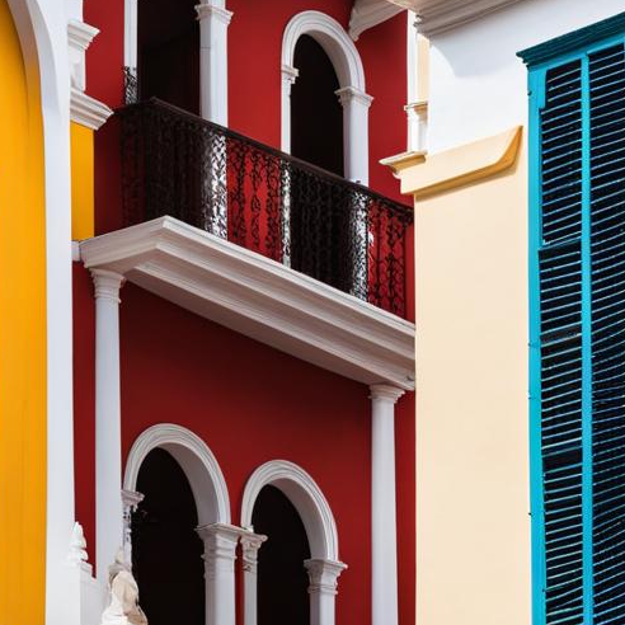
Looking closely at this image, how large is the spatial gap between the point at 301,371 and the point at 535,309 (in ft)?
14.9

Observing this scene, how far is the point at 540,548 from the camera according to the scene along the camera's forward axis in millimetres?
19431

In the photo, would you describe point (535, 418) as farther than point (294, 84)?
No

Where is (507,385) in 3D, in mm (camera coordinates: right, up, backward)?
(992, -372, -19877)

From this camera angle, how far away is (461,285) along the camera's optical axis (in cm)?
2027

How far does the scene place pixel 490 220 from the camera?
20231mm

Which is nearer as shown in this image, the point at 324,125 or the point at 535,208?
the point at 535,208

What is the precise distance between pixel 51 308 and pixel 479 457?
2440mm

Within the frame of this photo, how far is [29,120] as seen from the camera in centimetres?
2087

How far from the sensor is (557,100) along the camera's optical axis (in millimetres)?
20068

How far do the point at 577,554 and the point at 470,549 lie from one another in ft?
2.47

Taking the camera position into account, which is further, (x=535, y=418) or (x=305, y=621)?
(x=305, y=621)

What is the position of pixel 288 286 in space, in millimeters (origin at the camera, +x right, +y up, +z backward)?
(-140, 156, -23347)

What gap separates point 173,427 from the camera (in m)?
23.0

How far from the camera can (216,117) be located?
23.9 m

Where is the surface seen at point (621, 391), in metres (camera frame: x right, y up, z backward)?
(1.53, -0.39, -19.29)

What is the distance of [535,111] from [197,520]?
4249 mm

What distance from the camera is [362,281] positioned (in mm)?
24256

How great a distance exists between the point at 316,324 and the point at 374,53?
8.42 feet

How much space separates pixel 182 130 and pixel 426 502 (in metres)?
3.95

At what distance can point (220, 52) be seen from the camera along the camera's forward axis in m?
24.1
